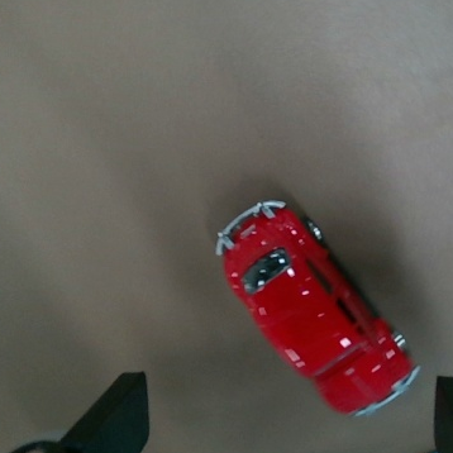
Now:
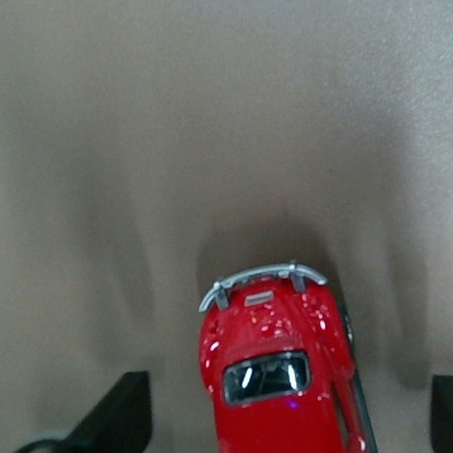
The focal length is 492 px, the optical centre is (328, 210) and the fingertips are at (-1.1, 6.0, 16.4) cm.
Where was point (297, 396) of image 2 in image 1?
[287, 272]
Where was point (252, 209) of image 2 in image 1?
[224, 181]
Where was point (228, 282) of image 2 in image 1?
[226, 230]
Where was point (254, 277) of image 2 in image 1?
[241, 221]
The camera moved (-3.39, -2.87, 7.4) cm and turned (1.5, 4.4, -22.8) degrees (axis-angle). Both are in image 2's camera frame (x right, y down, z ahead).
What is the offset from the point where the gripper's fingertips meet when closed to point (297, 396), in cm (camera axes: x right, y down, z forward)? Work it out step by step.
Same point in image 1: (287, 272)
Lens distortion: small
With the camera's turn undone = (287, 272) rotated by (-1.5, -4.4, 22.8) degrees = (226, 257)
Parallax in y = 257 - 396 = -139 px
Pixels from centre = 257 - 210 = 47 px
Depth = (focal length × move down - pixels from centre × move ahead) / parallax = (492 × (-2.87) - 47 × 7.4) / (-139) = (-1412.04 - 347.8) / (-139) = -1759.84 / (-139) = 12.7 cm
Right of the camera = (x - centre x) × depth / focal length = (297 - 328) × 12.7 / 492 = -0.8 cm
Down from the camera = (y - centre y) × depth / focal length = (396 - 210) × 12.7 / 492 = 4.8 cm
From the fingertips = (right, down, depth) - fingertips = (-0.8, 4.8, 12.7) - (-1.1, 6.0, 16.4) = (0.3, -1.2, -3.7) cm
Between the fingers? maybe
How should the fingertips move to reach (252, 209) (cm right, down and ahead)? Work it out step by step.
Same point in image 1: (224, 181)
Lens distortion: small
With the camera's turn undone = (224, 181) rotated by (-1.5, -4.4, 22.8) degrees = (202, 147)
Parallax in y = 147 - 209 = -62 px
Pixels from centre = 147 - 210 = -63 px
Depth = (focal length × move down - pixels from centre × move ahead) / parallax = (492 × (-2.87) - (-63) × 7.4) / (-62) = (-1412.04 - (-466.2)) / (-62) = -945.84 / (-62) = 15.3 cm
Right of the camera = (x - centre x) × depth / focal length = (252 - 328) × 15.3 / 492 = -2.4 cm
Down from the camera = (y - centre y) × depth / focal length = (209 - 210) × 15.3 / 492 = 0.0 cm
From the fingertips = (right, down, depth) - fingertips = (-2.4, 0.0, 15.3) - (-1.1, 6.0, 16.4) = (-1.3, -6.0, -1.1) cm
Between the fingers? no
